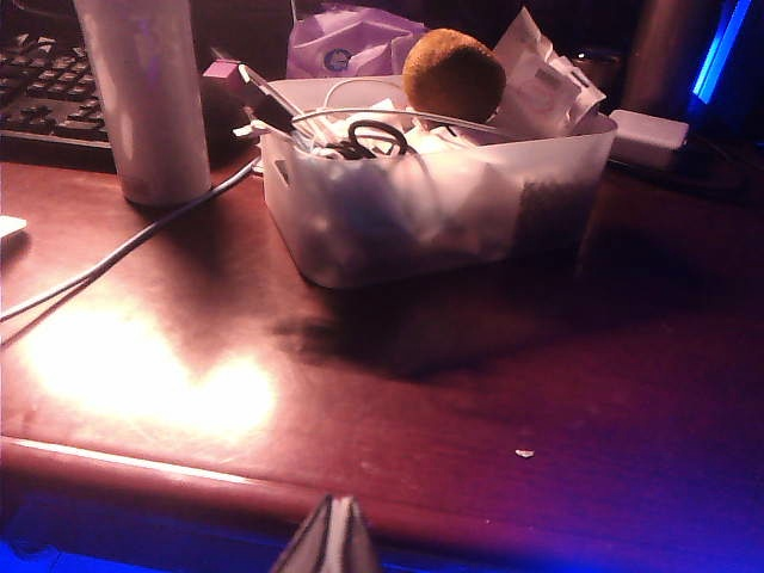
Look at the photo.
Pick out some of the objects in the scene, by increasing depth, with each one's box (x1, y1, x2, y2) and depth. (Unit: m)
- black cable: [349, 119, 409, 155]; 0.292 m
- translucent plastic bin: [261, 79, 616, 288]; 0.309 m
- white cylindrical tumbler: [74, 0, 210, 205]; 0.341 m
- brown fuzzy ball: [402, 29, 506, 122]; 0.359 m
- white paper packet: [489, 7, 605, 138]; 0.365 m
- black keyboard: [0, 35, 111, 158]; 0.489 m
- white rectangular box: [610, 110, 689, 170]; 0.514 m
- black cable: [608, 134, 747, 203]; 0.514 m
- purple plastic packet: [286, 4, 427, 79]; 0.537 m

